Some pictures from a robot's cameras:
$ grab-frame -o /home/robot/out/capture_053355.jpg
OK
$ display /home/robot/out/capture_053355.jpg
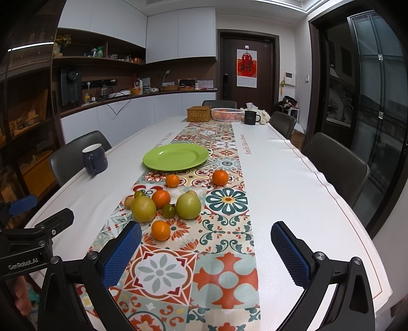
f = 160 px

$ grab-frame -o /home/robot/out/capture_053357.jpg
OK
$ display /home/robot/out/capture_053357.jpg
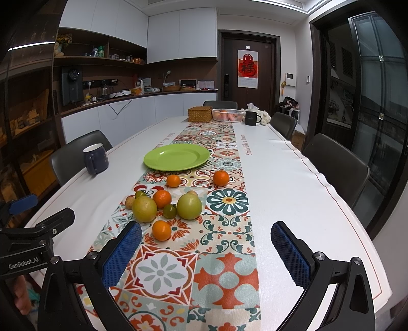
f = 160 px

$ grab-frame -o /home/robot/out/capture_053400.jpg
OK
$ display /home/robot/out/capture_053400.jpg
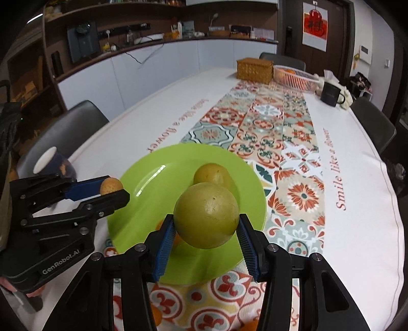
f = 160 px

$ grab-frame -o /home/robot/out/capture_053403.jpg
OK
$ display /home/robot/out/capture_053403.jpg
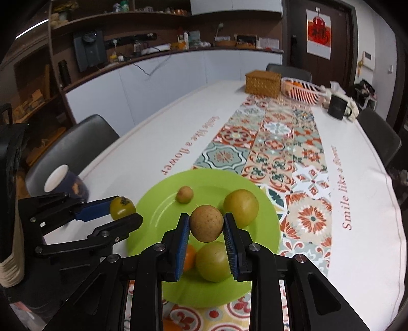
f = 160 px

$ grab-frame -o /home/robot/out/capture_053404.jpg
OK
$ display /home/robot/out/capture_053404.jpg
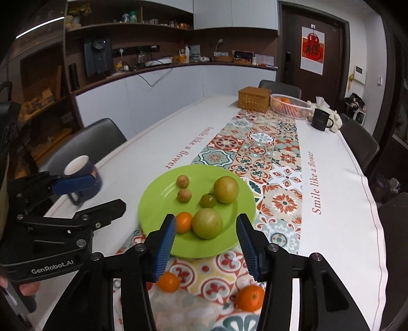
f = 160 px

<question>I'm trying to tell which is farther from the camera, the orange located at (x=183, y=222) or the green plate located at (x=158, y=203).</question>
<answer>The green plate.</answer>
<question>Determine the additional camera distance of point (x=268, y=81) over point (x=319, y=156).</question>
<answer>0.62 meters.</answer>
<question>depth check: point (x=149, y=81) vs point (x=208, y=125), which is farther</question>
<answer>Point (x=149, y=81).</answer>
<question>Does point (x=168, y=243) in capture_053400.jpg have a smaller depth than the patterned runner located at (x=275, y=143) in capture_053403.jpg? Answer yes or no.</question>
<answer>Yes.</answer>
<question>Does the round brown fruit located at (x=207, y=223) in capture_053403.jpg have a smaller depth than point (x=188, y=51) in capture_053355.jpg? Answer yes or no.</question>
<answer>Yes.</answer>
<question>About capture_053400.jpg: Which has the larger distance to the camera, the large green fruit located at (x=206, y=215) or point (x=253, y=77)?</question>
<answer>Point (x=253, y=77).</answer>
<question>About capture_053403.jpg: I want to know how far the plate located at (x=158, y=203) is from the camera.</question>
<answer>0.24 meters.</answer>
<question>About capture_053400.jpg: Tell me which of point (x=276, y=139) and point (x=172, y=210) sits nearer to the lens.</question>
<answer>Point (x=172, y=210).</answer>
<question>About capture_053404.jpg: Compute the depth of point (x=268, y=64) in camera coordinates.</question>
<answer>1.46 meters.</answer>
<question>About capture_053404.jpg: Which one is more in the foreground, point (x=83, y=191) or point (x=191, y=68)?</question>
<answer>Point (x=83, y=191).</answer>
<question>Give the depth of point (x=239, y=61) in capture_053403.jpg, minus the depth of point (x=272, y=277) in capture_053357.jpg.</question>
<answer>1.18 meters.</answer>
